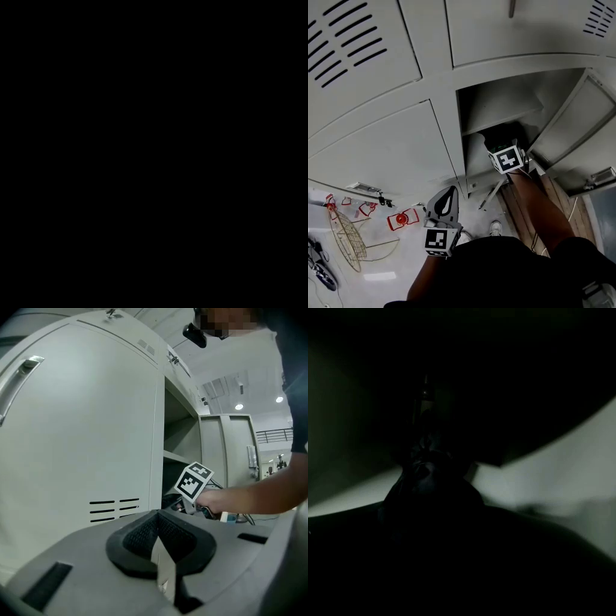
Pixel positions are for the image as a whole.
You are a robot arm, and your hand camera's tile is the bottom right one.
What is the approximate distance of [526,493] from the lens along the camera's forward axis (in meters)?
0.151

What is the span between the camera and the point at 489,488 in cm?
18.8

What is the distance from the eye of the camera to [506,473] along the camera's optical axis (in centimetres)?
21.8

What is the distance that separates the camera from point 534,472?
0.477 ft

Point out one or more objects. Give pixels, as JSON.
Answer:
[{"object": "dark umbrella", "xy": [427, 473]}]

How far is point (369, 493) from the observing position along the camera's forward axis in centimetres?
10.6

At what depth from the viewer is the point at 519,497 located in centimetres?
16.3

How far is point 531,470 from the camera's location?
15.2cm

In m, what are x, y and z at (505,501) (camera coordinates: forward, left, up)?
(0.169, -0.065, -0.059)

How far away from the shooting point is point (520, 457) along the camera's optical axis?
0.185 metres
